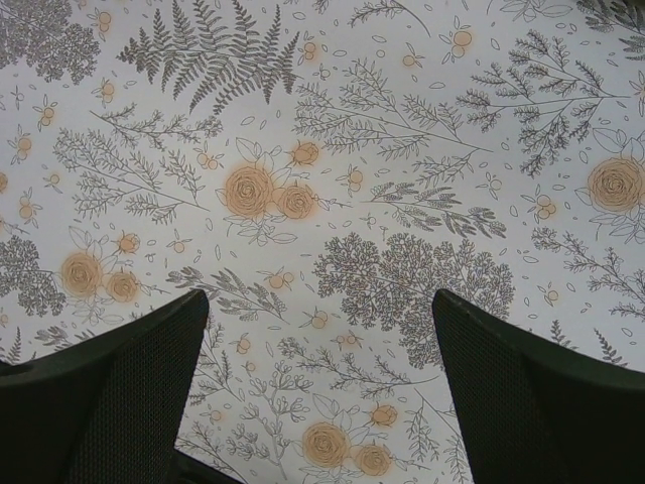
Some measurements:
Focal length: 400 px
Say whether the spot at (92, 22) is located less than 60 cm from the camera that shot this.
Yes.
What is the distance between the camera and the spot at (568, 169)?
Along the camera's viewing axis, the spot at (568, 169) is 29.2 cm out.
How much distance separates the camera from the spot at (542, 93)?
The distance between the camera and the spot at (542, 93) comes out to 29.1 cm.
Of the two, the spot at (309, 443) and the spot at (626, 155), which one is farther back?
In this photo, of the spot at (309, 443) and the spot at (626, 155), the more distant one is the spot at (309, 443).
Find the depth of the spot at (289, 232).
As far as I can tell, the spot at (289, 232) is 32.3 cm from the camera.
How far away from the viewer does the spot at (474, 283) sit?
The range from the camera to the spot at (474, 283) is 30.5 cm.
Based on this photo, what's the distance between the spot at (542, 93) and the spot at (289, 232)?
The distance separating the spot at (542, 93) and the spot at (289, 232) is roughly 21.9 cm.
Say how far the spot at (92, 22) is from the spot at (568, 169).
The vector from the spot at (92, 22) to the spot at (568, 169) has a length of 40.8 cm.
